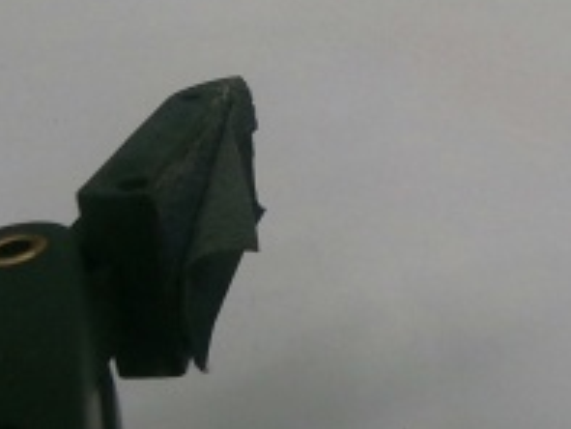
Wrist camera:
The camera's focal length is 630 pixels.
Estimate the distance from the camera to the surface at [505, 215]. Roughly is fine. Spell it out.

Eighteen centimetres.

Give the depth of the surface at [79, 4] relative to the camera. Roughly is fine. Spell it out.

Twenty-four centimetres.

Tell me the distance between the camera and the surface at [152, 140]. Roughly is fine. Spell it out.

Nine centimetres.

